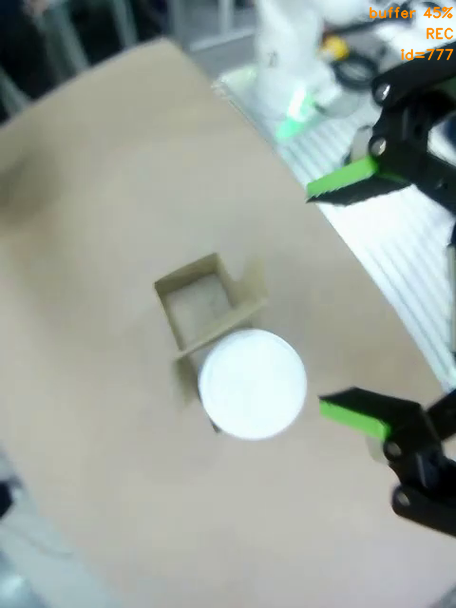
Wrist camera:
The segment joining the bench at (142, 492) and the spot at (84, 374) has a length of 0.181m.
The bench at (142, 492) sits 0.411m from the camera.
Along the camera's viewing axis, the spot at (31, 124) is 0.508m out.
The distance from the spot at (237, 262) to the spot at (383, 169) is 0.373m.
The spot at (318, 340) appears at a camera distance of 0.454m.
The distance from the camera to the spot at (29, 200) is 0.480m.
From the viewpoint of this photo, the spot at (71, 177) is 0.488m away.
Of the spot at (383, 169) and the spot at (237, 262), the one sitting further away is the spot at (237, 262).
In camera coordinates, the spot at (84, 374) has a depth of 0.437m.
